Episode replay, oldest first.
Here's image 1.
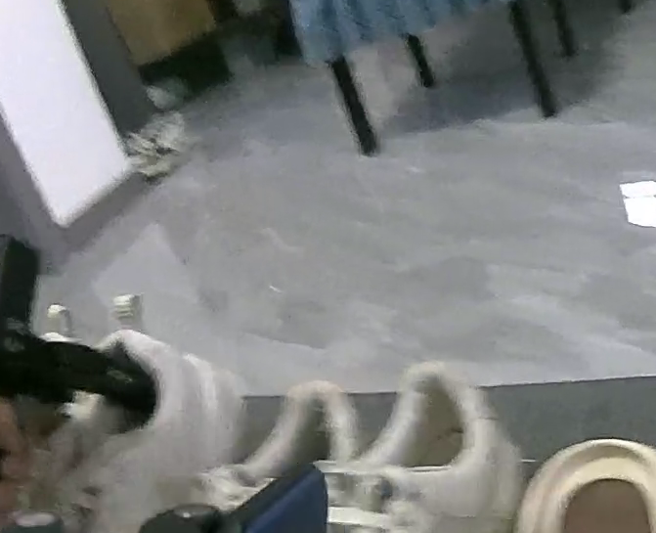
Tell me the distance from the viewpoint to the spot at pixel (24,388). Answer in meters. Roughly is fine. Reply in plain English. It's roughly 0.4 m from the lens.
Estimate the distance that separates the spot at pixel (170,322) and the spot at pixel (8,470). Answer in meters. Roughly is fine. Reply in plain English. I'd say 0.8 m.
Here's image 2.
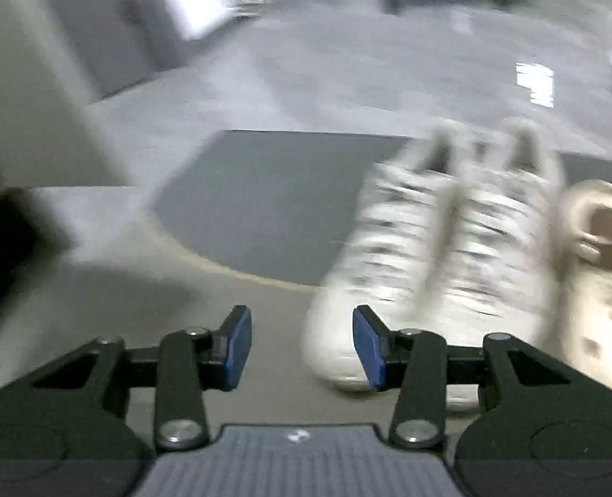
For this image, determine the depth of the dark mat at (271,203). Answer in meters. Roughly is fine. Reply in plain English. The camera is 0.6 m from the dark mat at (271,203).
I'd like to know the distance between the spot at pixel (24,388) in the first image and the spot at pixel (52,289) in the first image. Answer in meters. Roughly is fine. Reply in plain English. roughly 1.2 m
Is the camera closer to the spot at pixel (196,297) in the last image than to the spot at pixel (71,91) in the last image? no
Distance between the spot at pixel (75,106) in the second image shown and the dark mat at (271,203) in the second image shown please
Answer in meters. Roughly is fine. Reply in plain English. About 0.3 m apart.
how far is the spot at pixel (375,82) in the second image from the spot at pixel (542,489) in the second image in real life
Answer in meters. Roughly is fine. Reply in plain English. That's roughly 1.0 m.
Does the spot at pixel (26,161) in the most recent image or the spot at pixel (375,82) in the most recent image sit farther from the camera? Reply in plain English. The farther one is the spot at pixel (375,82) in the most recent image.
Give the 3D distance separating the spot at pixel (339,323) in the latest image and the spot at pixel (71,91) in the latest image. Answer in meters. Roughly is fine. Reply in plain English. Around 0.3 m.
